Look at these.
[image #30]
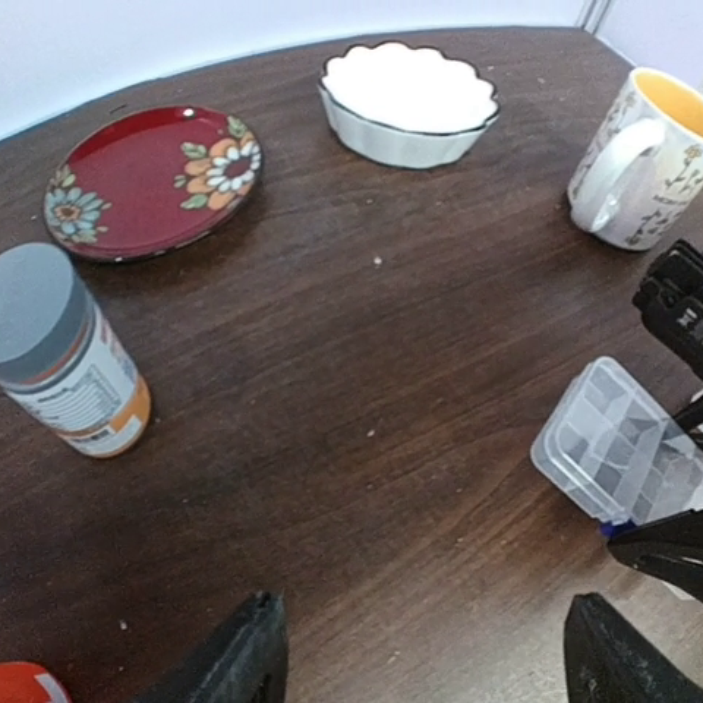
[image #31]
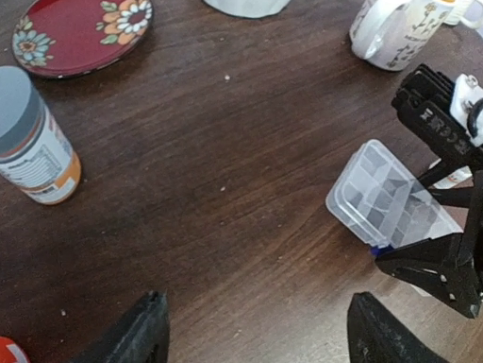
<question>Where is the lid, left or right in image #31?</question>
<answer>right</answer>
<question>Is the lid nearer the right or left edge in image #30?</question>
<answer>right</answer>
